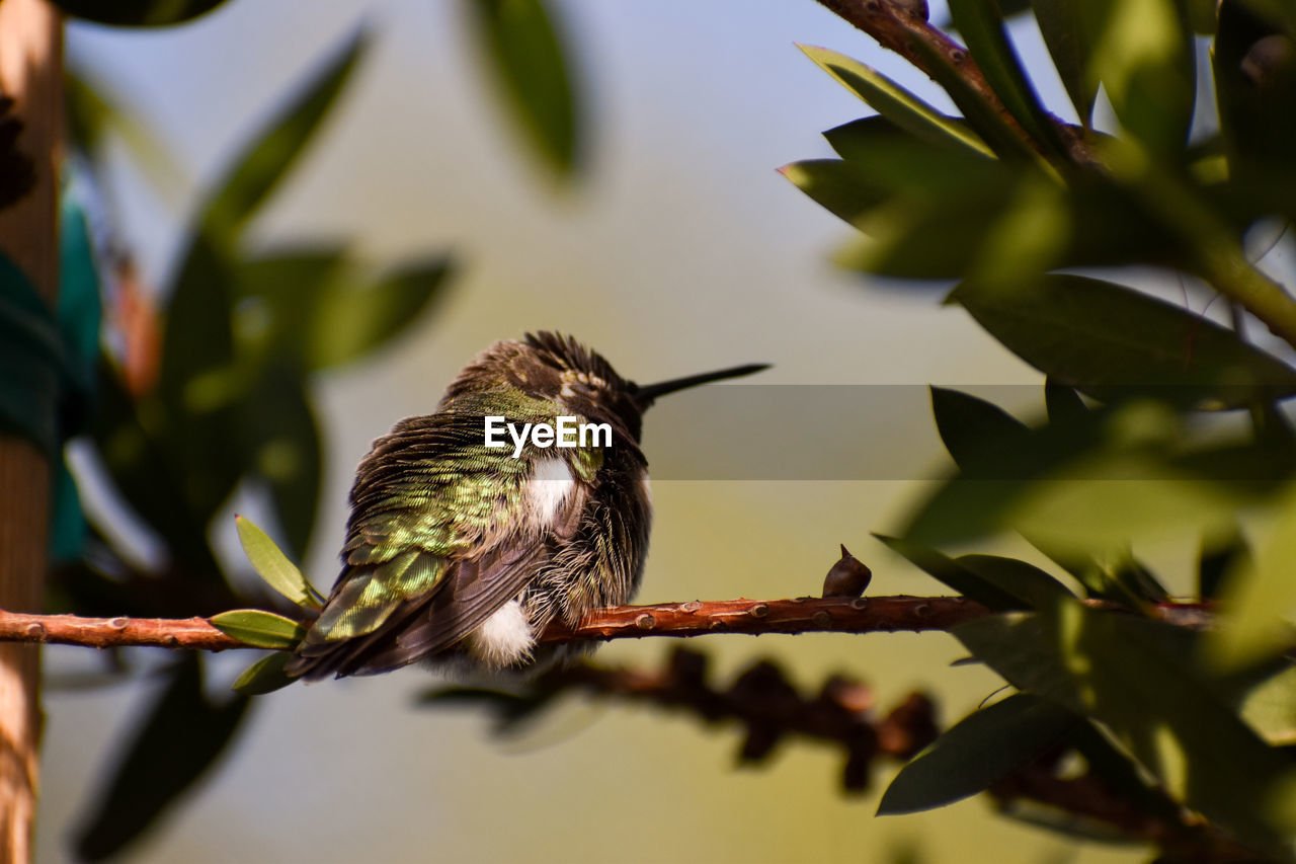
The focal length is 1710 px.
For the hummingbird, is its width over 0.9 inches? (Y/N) Y
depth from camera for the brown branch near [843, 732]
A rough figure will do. 11 inches
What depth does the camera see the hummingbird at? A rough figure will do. 12 inches
